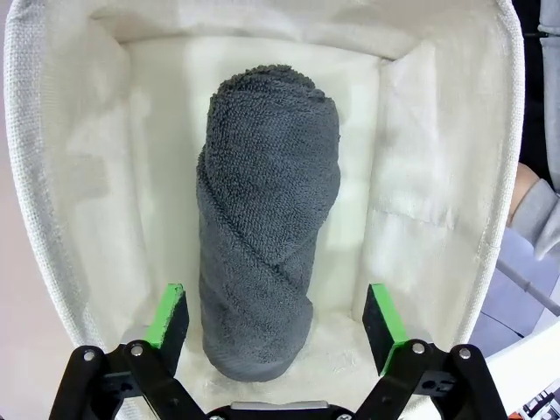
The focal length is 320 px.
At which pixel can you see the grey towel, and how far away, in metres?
(267, 227), 0.159 metres

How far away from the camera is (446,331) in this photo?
18.9cm

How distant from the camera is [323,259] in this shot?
0.874 ft

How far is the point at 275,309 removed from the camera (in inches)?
6.96

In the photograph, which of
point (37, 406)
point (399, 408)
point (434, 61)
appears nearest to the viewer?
point (399, 408)

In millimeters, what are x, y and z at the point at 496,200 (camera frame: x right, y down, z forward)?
(119, -8, 146)

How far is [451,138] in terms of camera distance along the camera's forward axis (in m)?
0.172

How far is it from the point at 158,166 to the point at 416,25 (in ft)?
0.641

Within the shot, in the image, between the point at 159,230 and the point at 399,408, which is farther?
the point at 159,230

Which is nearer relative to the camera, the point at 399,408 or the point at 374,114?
the point at 399,408

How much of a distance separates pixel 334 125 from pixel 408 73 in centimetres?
8.6

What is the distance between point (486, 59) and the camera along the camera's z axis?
129 millimetres

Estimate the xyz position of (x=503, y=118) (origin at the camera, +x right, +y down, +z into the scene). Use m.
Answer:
(0.117, -0.051, 0.133)

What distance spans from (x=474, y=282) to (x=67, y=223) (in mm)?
216

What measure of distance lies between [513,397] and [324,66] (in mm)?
1059

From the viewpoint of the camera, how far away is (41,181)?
0.304ft

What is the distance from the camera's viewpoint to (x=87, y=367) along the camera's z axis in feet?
0.252

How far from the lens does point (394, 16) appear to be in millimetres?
161
